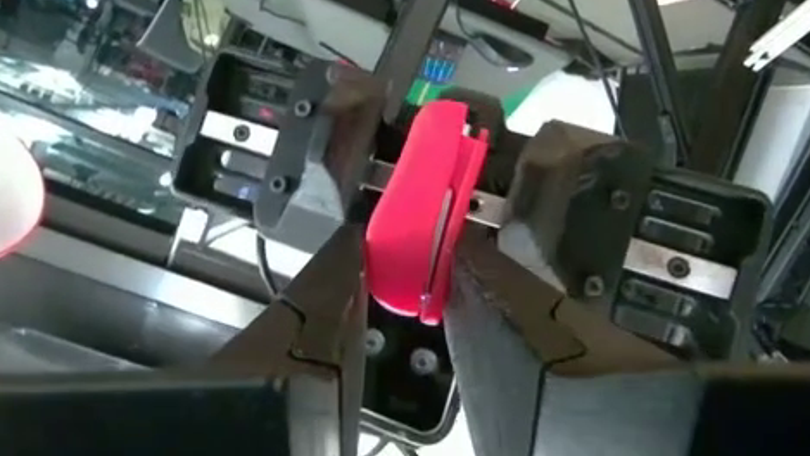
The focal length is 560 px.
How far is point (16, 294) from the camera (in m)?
2.96
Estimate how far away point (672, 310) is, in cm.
16.6
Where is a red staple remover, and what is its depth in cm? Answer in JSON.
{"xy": [417, 221], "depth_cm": 10.0}
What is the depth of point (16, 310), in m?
2.95
